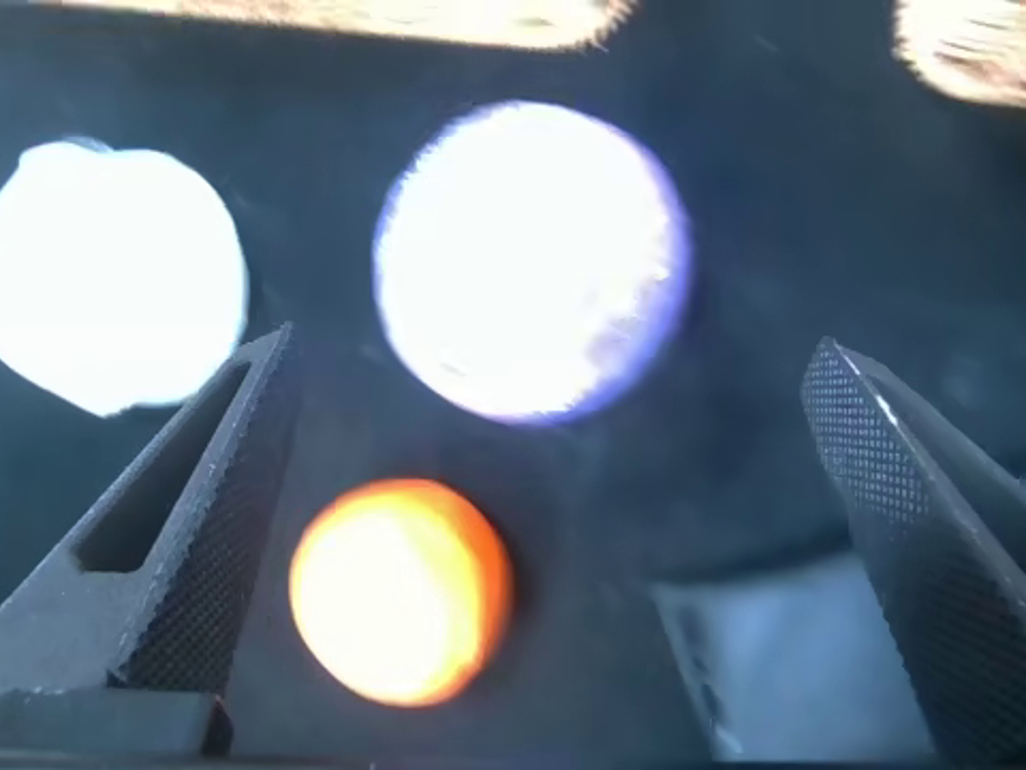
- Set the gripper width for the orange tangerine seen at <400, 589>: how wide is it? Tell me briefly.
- To grasp the orange tangerine seen at <400, 589>, the gripper must open about 7.7 centimeters.
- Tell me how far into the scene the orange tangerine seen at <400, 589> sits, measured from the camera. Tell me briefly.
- From the lens, the orange tangerine seen at <400, 589> is about 22.7 centimeters away.
